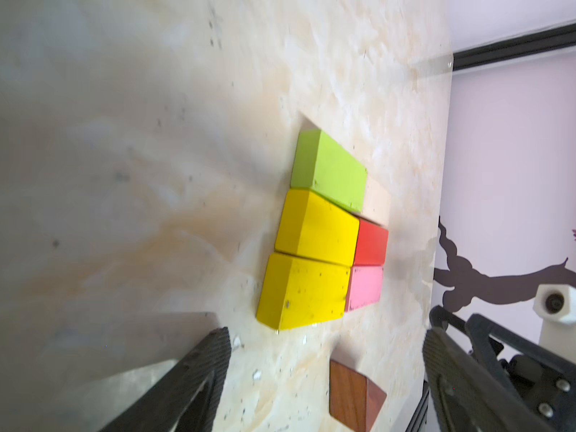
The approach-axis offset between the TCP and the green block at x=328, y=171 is 6 cm.
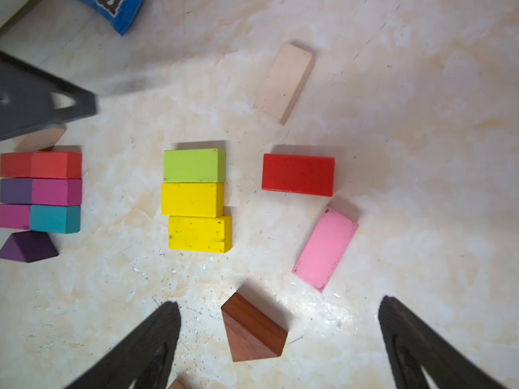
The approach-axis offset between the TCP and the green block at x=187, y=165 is 13 cm.
